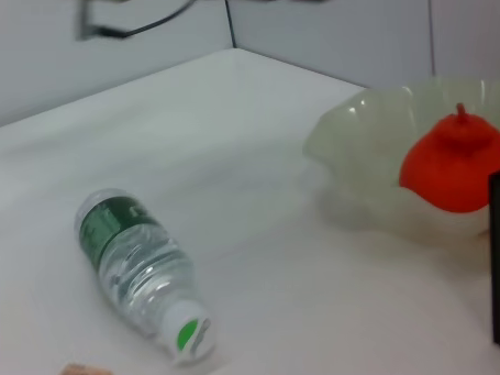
Question: What depth would a depth sensor at the camera report for the bottle located at (145, 273)?
1. 0.892m 2. 0.440m
Answer: 2

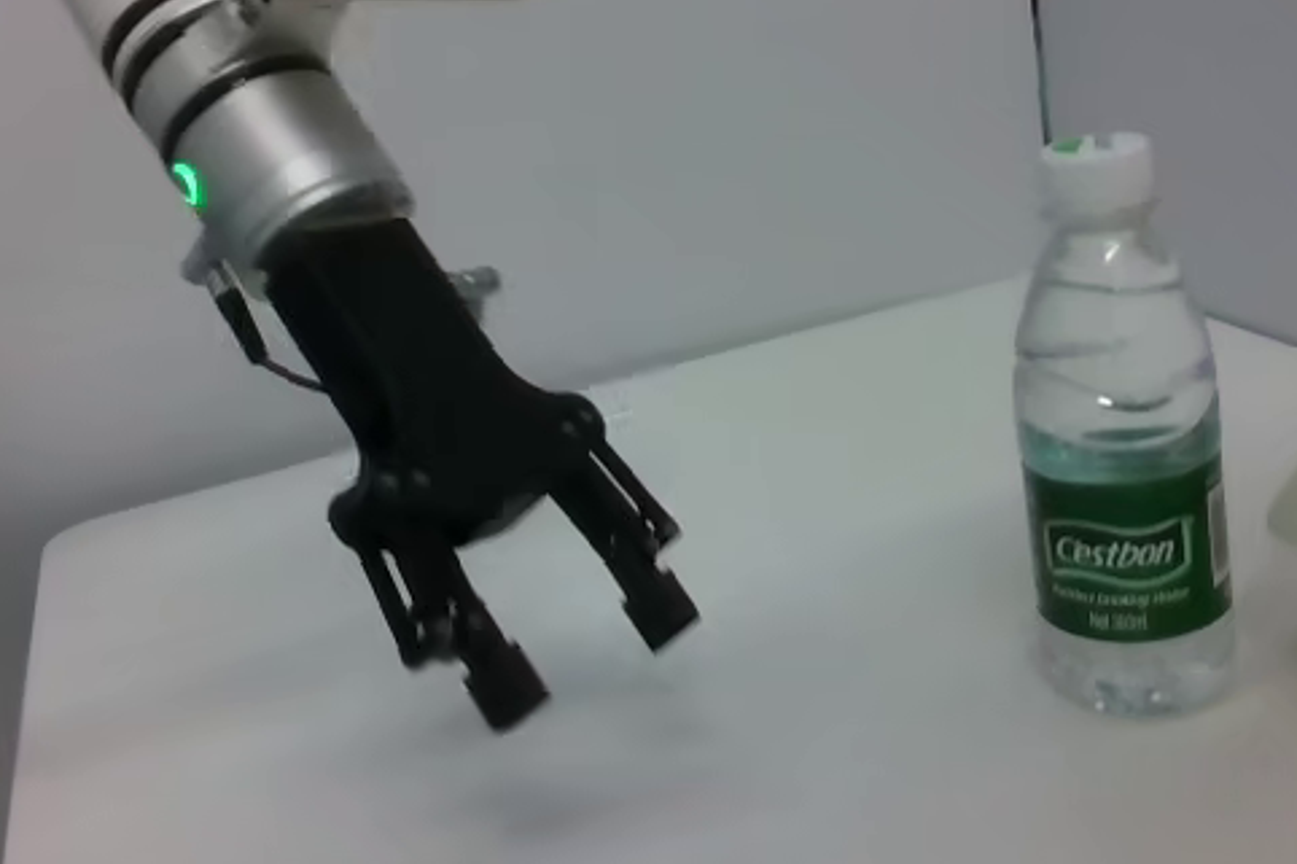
Question: What depth would a depth sensor at the camera report for the bottle?
1. 0.474m 2. 1.448m 3. 0.829m 4. 0.272m
Answer: 1

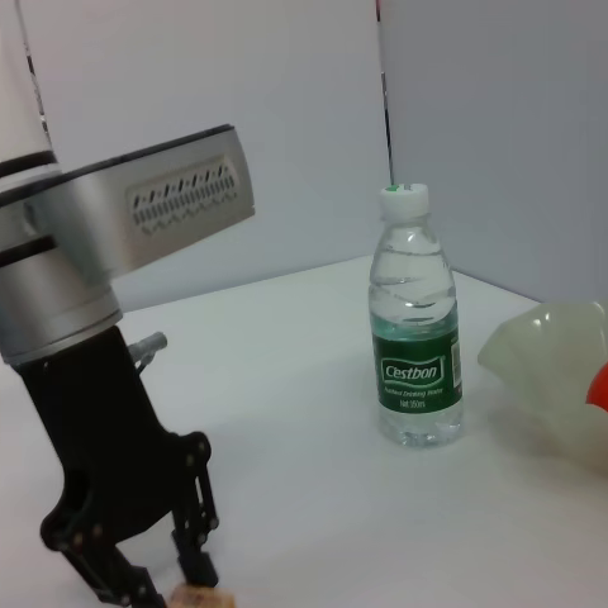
Question: What depth would a depth sensor at the camera report for the bottle?
1. 0.498m 2. 1.077m
Answer: 1

